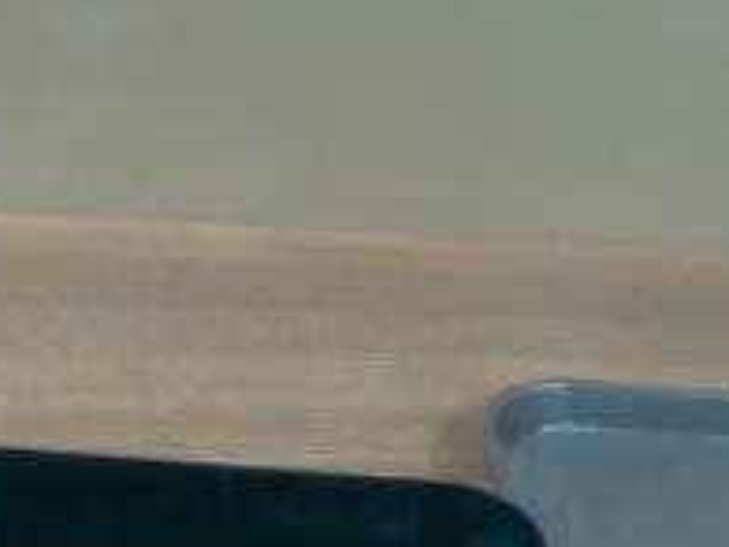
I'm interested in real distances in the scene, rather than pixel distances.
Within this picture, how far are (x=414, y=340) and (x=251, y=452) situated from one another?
12.4 cm

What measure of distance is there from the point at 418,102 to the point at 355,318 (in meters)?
0.133

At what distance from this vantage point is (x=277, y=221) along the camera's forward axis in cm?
63.8

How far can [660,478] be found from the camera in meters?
0.464

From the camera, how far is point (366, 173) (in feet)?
2.089

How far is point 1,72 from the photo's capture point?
1.887 ft

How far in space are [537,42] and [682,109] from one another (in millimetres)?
95

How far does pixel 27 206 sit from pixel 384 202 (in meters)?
0.183

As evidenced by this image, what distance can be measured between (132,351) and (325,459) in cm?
10.1

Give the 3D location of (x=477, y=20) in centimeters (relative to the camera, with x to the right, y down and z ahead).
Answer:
(5.6, -12.5, 61.2)

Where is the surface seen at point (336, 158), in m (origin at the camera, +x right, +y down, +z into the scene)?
(-0.014, -0.058, 0.630)

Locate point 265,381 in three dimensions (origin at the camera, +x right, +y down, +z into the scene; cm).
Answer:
(-4.0, 4.5, 49.3)

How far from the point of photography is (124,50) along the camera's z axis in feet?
1.912

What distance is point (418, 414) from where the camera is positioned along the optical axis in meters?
0.486

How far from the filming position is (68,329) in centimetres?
50.7

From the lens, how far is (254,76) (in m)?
0.601

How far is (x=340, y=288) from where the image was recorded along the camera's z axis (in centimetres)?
57.9
